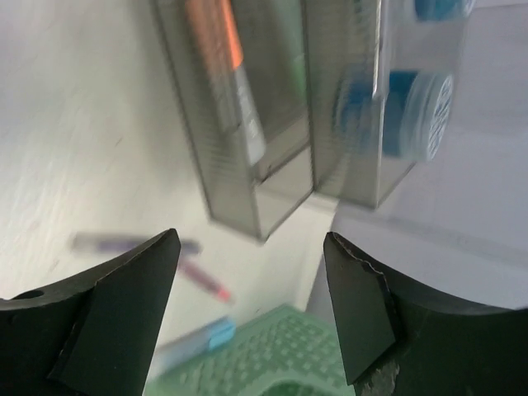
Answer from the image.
1. Ranking the objects by how close they appear to the image's bottom edge, closest first, does the blue-capped pen seen at x=194, y=341 rank above the pink-tipped pen seen at x=190, y=273? Return JSON.
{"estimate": "yes"}
2. Suppose a hand presses on the camera-view left side of the blue-capped pen seen at x=194, y=341 and shoves it sideways; will the blue-capped pen seen at x=194, y=341 go toward the gripper or away from the gripper? Return JSON.
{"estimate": "toward the gripper"}
3. With y measured upward from the image's bottom edge, which of the blue-capped pen seen at x=194, y=341 or the pink-tipped pen seen at x=190, y=273 comes first when sorting by y descending? Return JSON.
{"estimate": "the pink-tipped pen"}
